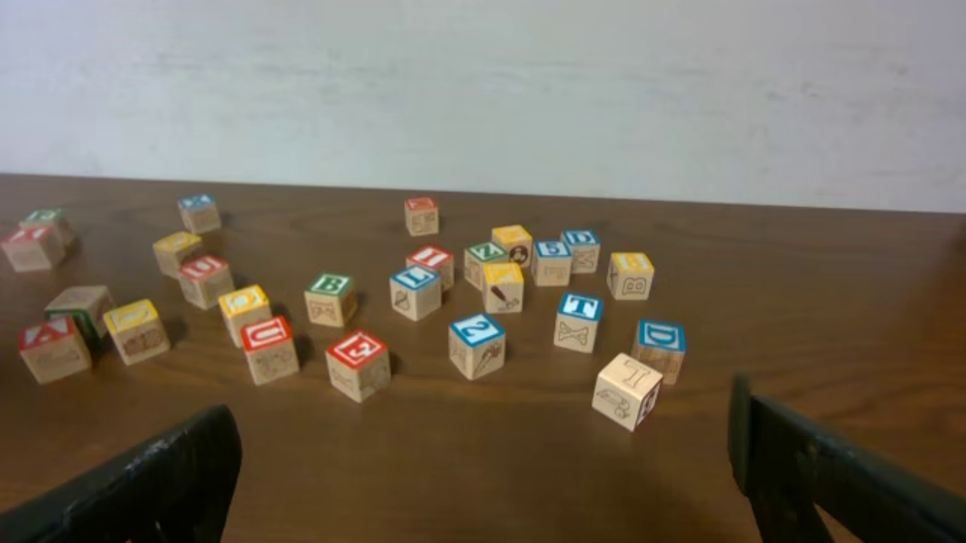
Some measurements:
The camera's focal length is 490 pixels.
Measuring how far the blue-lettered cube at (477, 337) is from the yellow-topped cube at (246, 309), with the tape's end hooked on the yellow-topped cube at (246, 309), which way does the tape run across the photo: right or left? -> right
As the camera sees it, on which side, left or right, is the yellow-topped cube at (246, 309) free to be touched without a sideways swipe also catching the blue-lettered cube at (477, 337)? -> left
